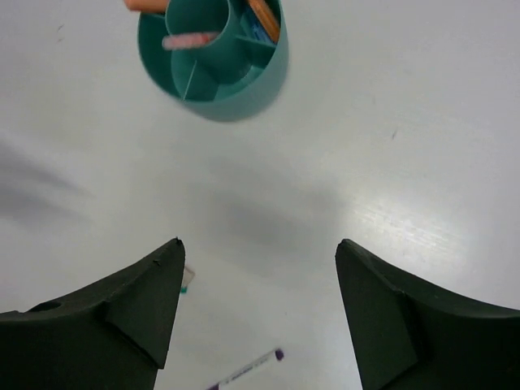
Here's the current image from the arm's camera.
end effector approach offset of the purple-ended pen (millimetres): 28
the purple-ended pen side relative to gripper (left/right): right
